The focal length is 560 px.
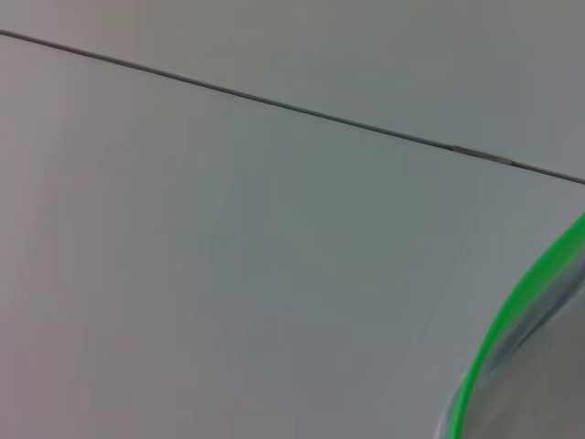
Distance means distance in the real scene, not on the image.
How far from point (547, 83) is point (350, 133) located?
145mm

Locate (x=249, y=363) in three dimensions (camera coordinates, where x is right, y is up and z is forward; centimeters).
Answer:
(-2.6, -10.0, 39.2)

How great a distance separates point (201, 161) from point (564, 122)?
26.5 cm

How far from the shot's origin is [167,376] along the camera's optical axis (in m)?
0.393

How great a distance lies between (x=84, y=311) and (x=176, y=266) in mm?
72

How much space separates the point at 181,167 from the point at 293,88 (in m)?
0.104

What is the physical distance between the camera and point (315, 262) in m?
0.404

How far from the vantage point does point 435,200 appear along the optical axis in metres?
0.407

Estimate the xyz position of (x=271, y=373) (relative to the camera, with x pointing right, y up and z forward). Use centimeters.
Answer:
(-1.1, -10.6, 39.1)

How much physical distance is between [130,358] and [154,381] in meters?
0.024

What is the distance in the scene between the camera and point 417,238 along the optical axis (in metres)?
0.403

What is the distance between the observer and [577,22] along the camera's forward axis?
40.1 centimetres

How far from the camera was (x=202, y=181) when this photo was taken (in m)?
0.416

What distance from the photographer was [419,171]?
410 millimetres

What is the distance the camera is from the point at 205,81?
0.425 meters

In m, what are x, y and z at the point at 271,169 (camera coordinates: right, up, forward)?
(-0.011, 0.039, 0.415)

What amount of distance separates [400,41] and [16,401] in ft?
1.239

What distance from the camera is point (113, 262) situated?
0.409 m
